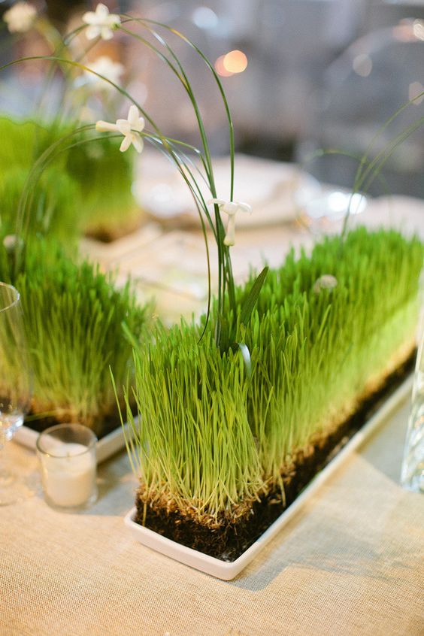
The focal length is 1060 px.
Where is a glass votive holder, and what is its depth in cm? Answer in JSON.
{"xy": [68, 466], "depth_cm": 95.5}
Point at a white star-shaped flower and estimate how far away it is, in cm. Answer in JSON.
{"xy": [126, 129], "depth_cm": 87.6}
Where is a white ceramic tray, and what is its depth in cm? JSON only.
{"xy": [280, 522], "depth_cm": 93.8}
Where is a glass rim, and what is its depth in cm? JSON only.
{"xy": [64, 426], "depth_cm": 100.5}
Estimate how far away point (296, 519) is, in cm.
96.6
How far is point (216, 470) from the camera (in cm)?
90.0
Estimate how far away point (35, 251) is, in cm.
111.3
